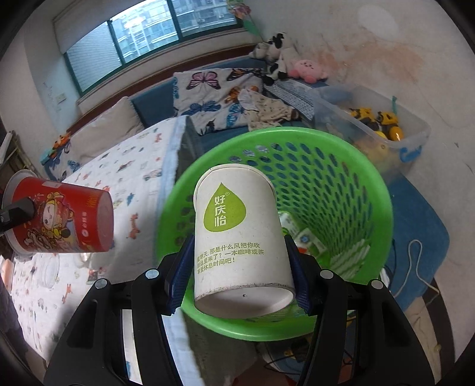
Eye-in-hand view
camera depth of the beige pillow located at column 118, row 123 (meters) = 0.97
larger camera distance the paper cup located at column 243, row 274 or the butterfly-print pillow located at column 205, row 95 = butterfly-print pillow
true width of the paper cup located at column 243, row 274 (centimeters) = 5
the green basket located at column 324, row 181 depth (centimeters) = 27
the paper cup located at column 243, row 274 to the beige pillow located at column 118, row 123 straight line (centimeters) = 130
